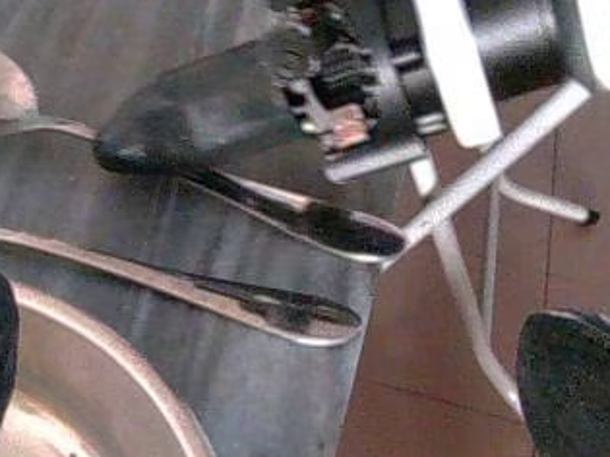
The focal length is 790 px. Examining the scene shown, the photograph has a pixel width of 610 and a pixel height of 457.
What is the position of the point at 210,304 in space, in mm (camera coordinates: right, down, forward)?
(-27, 22, 221)

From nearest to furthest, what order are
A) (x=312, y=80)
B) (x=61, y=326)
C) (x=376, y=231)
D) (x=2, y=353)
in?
(x=2, y=353)
(x=61, y=326)
(x=312, y=80)
(x=376, y=231)

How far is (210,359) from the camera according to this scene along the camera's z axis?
211mm

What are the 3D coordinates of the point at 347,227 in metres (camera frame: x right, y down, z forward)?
(0.013, 0.000, 0.246)

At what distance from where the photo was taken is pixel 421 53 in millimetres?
199

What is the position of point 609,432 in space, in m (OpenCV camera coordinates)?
(0.032, 0.022, 0.087)

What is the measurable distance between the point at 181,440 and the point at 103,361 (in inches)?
1.11

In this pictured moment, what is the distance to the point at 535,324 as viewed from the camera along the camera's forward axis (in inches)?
4.12

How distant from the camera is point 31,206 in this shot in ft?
0.796

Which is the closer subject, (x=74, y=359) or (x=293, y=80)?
(x=74, y=359)

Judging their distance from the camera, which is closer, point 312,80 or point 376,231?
point 312,80

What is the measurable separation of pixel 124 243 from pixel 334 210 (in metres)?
0.066

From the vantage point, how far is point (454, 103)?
199 millimetres

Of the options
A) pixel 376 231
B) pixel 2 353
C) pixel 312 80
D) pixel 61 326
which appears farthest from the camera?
pixel 376 231

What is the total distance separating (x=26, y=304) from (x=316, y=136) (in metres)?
0.095

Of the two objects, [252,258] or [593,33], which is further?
[252,258]

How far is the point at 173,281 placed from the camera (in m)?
0.225

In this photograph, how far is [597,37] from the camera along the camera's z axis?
191mm

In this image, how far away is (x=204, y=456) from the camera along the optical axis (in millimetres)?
167

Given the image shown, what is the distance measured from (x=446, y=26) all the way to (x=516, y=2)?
0.018 meters

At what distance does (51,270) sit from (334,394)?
9.0cm

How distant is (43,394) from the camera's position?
0.189 meters

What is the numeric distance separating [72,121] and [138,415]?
0.424 feet
